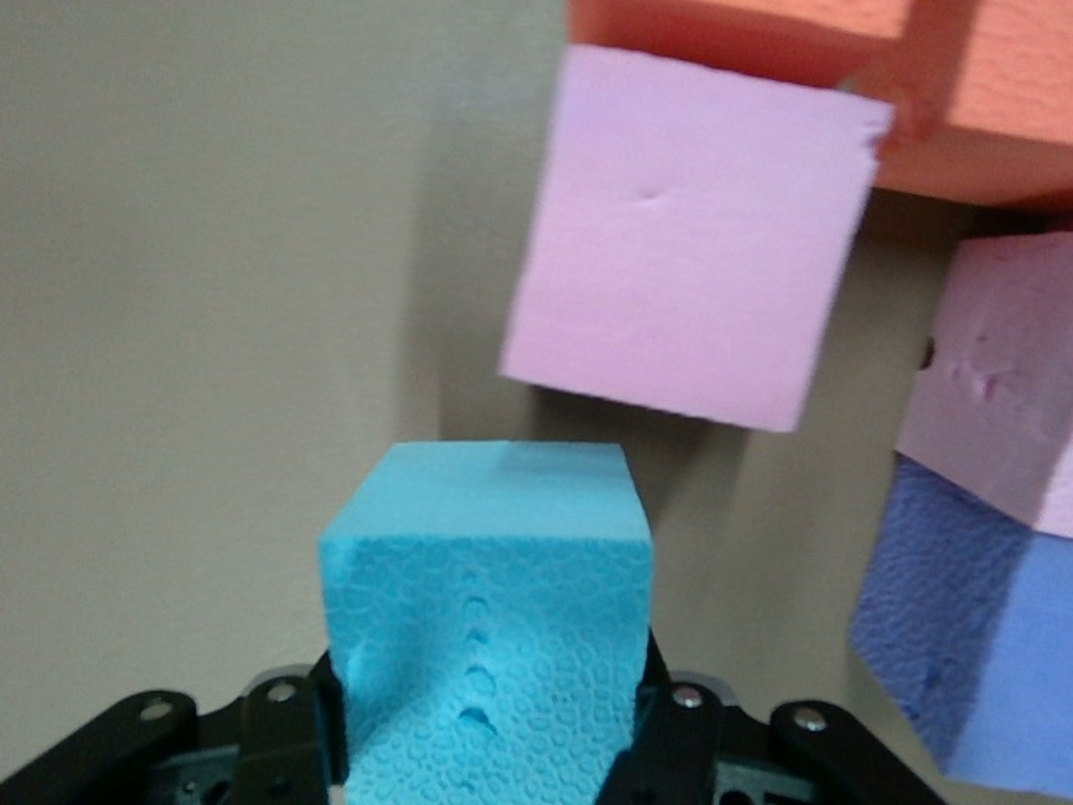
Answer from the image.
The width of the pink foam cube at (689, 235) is 5.8 centimetres.
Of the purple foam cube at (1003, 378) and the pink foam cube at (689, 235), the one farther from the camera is the purple foam cube.
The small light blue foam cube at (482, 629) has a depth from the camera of 11.6 centimetres.
